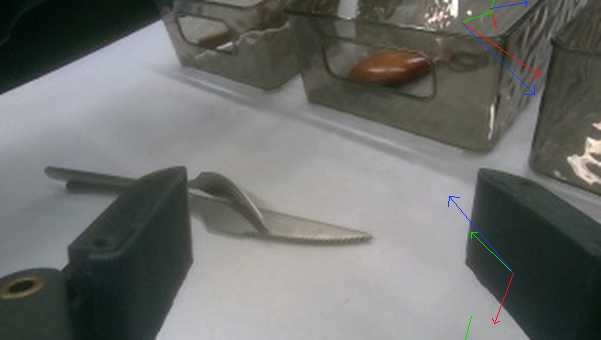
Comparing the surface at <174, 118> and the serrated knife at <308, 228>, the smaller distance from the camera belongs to the serrated knife at <308, 228>.
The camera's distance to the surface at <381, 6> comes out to 390 mm.
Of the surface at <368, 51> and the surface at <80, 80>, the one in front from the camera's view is the surface at <368, 51>.
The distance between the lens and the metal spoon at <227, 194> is 260 mm.
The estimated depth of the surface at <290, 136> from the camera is 311 mm.
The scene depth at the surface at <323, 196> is 258 mm.
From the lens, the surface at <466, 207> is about 231 mm away.
